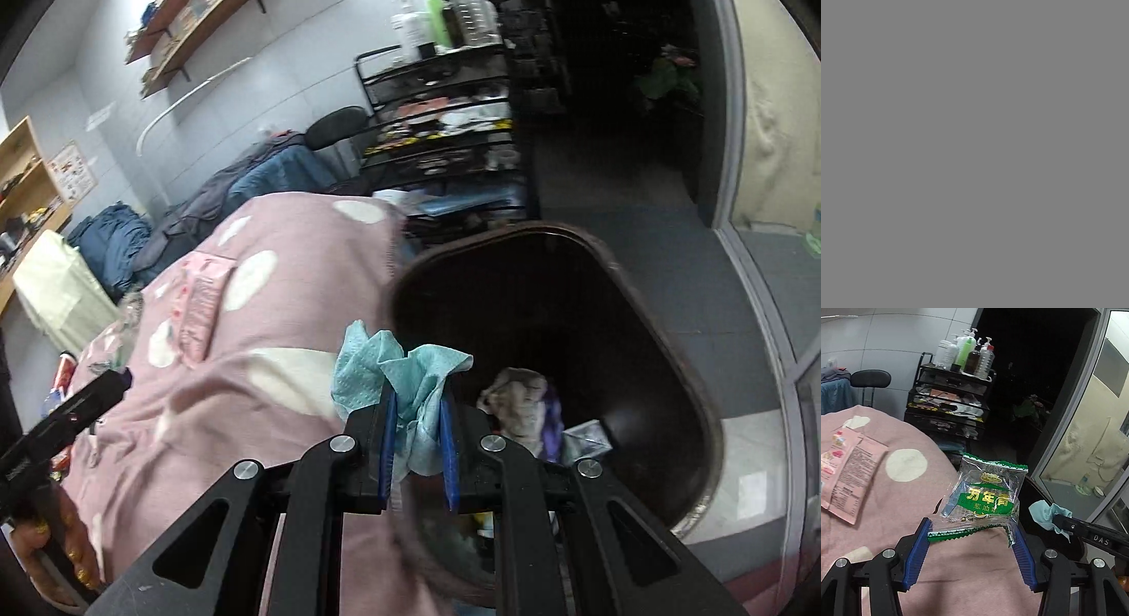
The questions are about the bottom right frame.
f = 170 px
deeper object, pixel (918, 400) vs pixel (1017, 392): Pixel (1017, 392).
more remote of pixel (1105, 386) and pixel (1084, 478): Pixel (1084, 478).
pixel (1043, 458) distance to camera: 5.3ft.
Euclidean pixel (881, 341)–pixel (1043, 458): 5.7ft.
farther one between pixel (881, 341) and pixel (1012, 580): Pixel (881, 341).
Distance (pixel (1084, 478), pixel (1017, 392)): 5.4ft.
